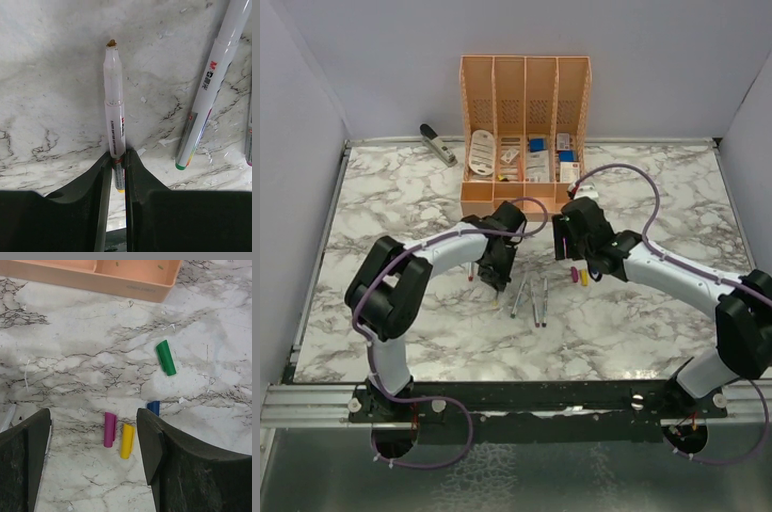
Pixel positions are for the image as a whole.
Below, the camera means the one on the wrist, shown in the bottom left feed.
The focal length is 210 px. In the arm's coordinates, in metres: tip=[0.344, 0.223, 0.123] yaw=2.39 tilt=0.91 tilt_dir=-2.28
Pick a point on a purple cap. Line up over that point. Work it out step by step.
Purple cap: at (109, 429)
Spot straight below the gripper: (100, 404)
Gap right in the image ≈ 0.010 m
Gap up in the image ≈ -0.029 m
Image right, in the arm's axes = (cos(yaw), sin(yaw)) = (cos(2.39), sin(2.39)) = (-0.731, 0.683)
Image up, in the arm's axes = (-sin(yaw), cos(yaw)) = (-0.683, -0.731)
Move = gap right × image right + gap up × image up = 0.010 × (-0.731, 0.683) + (-0.029) × (-0.683, -0.731) = (0.012, 0.028) m
New position = tip + move = (0.344, 0.223) + (0.012, 0.028) = (0.356, 0.251) m
Distance to move = √(0.012² + 0.028²) = 0.030 m
Already lined up (within 0.02 m)? 0.030 ≥ 0.02, so no
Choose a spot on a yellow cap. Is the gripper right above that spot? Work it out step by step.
Yellow cap: at (127, 440)
Spot straight below the gripper: (100, 404)
Gap right in the image ≈ 0.032 m
Gap up in the image ≈ -0.043 m
Image right, in the arm's axes = (cos(yaw), sin(yaw)) = (cos(2.39), sin(2.39)) = (-0.731, 0.683)
Image up, in the arm's axes = (-sin(yaw), cos(yaw)) = (-0.683, -0.731)
Move = gap right × image right + gap up × image up = 0.032 × (-0.731, 0.683) + (-0.043) × (-0.683, -0.731) = (0.006, 0.053) m
New position = tip + move = (0.344, 0.223) + (0.006, 0.053) = (0.350, 0.276) m
Distance to move = √(0.006² + 0.053²) = 0.053 m
Lined up (within 0.02 m)? 0.053 ≥ 0.02, so no
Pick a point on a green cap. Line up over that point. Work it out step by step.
Green cap: at (165, 358)
Spot straight below the gripper: (100, 404)
Gap right in the image ≈ 0.077 m
Gap up in the image ≈ 0.054 m
Image right, in the arm's axes = (cos(yaw), sin(yaw)) = (cos(2.39), sin(2.39)) = (-0.731, 0.683)
Image up, in the arm's axes = (-sin(yaw), cos(yaw)) = (-0.683, -0.731)
Move = gap right × image right + gap up × image up = 0.077 × (-0.731, 0.683) + 0.054 × (-0.683, -0.731) = (-0.093, 0.013) m
New position = tip + move = (0.344, 0.223) + (-0.093, 0.013) = (0.251, 0.236) m
Distance to move = √((-0.093)² + 0.013²) = 0.094 m
Already lined up (within 0.02 m)? 0.094 ≥ 0.02, so no
